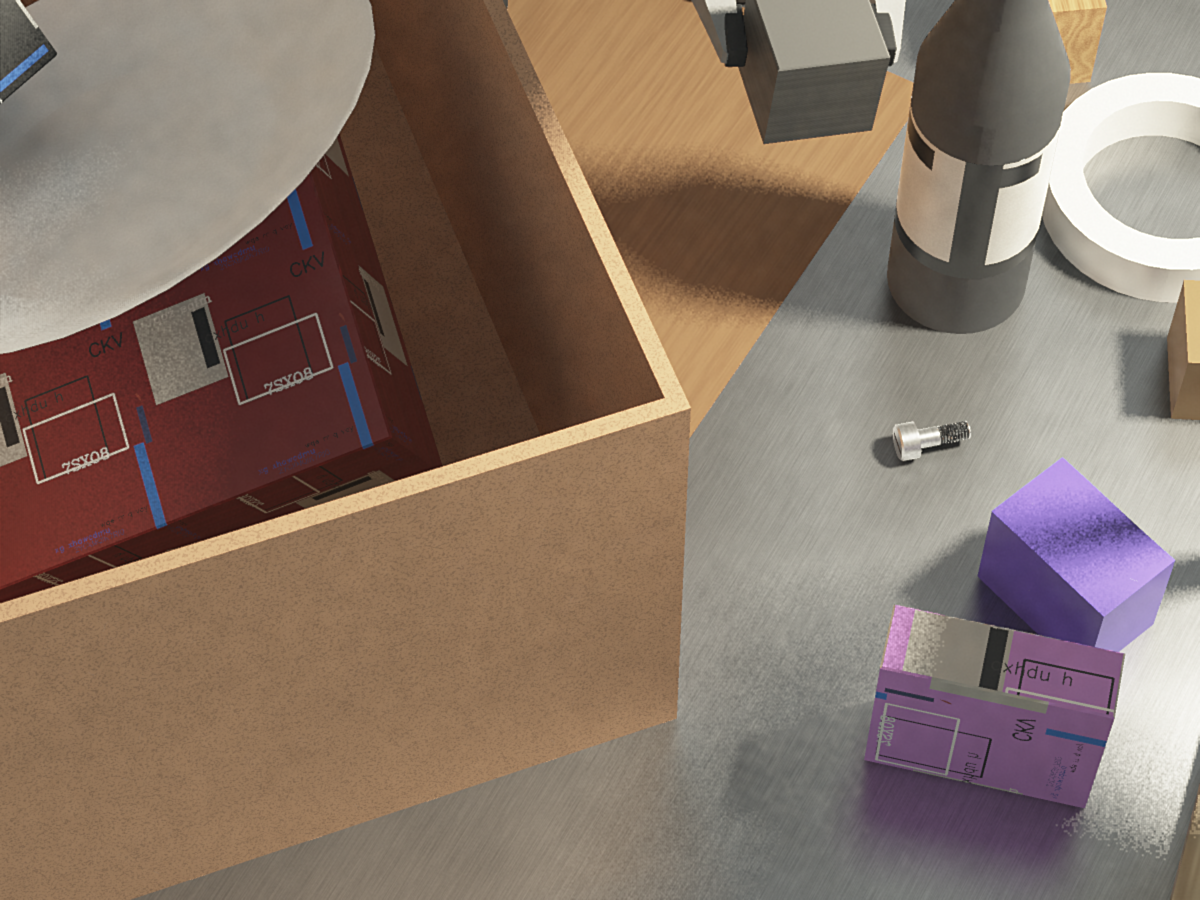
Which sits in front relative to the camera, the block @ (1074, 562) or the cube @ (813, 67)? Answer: The cube.
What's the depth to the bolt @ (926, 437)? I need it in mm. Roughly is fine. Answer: 1156 mm.
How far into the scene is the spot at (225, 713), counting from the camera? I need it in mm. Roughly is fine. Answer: 969 mm.
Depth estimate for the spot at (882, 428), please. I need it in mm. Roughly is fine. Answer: 1172 mm.
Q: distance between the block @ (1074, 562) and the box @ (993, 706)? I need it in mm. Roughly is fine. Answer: 81 mm.
